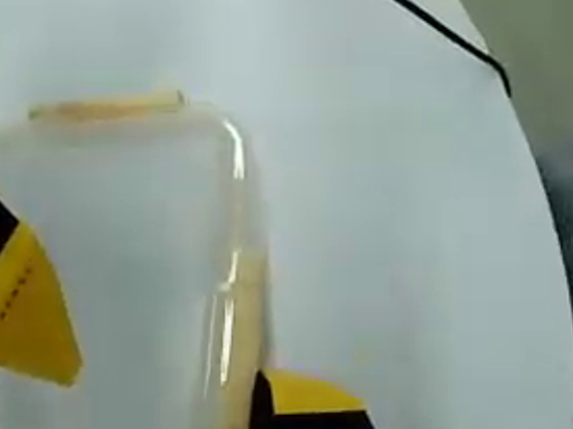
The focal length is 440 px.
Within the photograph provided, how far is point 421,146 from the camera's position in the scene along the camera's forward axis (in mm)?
225

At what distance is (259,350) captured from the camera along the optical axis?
18.7cm

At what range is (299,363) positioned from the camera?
0.608ft

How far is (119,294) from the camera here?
0.197m

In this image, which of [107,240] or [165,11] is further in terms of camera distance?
[165,11]

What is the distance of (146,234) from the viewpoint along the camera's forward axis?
0.686 ft

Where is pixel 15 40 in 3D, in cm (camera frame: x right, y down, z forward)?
(-20.5, -13.7, 27.7)

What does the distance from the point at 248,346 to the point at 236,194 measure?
7.4 centimetres

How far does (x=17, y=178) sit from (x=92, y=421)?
0.491 feet

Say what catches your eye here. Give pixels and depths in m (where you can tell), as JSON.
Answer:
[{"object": "white table", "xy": [363, 186], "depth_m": 0.218}, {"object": "clear container", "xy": [123, 332]}]

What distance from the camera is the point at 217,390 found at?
0.591 feet

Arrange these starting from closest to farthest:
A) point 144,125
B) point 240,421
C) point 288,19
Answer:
point 240,421 < point 144,125 < point 288,19

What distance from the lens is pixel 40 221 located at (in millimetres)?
214

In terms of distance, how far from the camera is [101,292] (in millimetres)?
198

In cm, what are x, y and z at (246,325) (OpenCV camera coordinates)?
(-1.6, 4.9, 19.2)

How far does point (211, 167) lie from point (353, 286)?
9.3 cm

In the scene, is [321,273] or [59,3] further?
[59,3]

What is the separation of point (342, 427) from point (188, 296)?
0.408 ft
